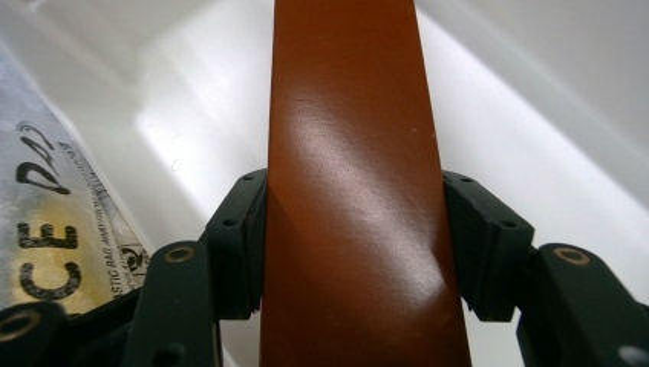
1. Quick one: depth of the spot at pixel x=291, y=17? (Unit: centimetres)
12.2cm
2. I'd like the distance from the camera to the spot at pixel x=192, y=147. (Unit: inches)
6.5in
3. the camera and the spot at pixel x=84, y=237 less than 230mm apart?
Yes
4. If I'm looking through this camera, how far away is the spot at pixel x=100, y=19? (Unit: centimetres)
15.0cm
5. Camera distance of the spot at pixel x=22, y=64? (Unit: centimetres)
12.1cm
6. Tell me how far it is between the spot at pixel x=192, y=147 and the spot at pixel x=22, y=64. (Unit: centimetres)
6.8cm
